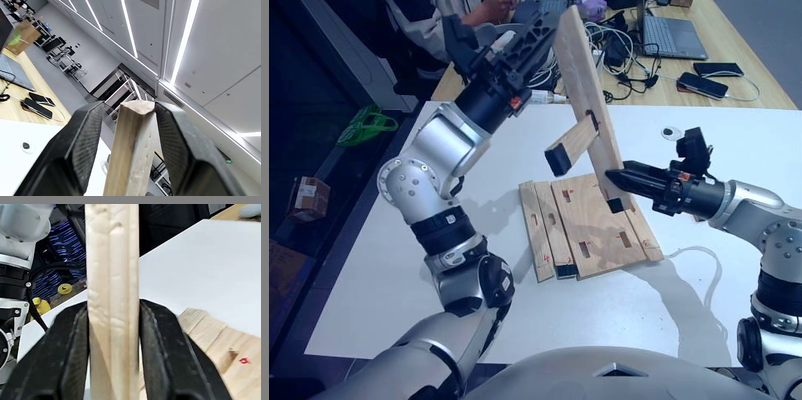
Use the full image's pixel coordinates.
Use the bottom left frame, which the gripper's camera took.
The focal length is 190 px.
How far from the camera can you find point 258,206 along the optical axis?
531 millimetres

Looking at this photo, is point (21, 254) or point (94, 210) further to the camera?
point (21, 254)

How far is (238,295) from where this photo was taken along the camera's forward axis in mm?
355

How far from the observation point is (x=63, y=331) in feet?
0.223

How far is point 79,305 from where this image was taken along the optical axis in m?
0.084

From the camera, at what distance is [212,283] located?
40.5cm

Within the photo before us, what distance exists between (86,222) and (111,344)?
0.171ft

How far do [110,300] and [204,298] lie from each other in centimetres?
33.2

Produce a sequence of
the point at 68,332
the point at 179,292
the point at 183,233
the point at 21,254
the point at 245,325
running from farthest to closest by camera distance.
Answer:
the point at 183,233, the point at 179,292, the point at 245,325, the point at 21,254, the point at 68,332

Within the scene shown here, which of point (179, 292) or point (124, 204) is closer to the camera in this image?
point (124, 204)

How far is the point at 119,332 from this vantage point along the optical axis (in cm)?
8.3

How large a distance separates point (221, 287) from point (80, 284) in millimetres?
1366

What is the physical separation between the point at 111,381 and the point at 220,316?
0.292m

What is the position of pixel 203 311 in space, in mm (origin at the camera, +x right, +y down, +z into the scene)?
(117, 14, 326)

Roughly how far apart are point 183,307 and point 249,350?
0.150 metres

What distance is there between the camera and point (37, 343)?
0.063 meters

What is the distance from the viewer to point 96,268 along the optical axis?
7.9 cm

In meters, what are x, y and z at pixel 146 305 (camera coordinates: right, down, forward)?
(0.007, 0.002, 0.085)

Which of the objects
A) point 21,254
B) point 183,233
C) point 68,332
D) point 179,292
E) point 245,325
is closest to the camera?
point 68,332

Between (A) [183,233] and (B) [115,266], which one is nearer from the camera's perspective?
(B) [115,266]

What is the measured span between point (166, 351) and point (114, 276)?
3.6 centimetres

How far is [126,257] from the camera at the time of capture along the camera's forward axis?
79 millimetres

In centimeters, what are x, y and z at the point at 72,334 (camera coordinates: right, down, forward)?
(-2.0, 1.1, 6.7)
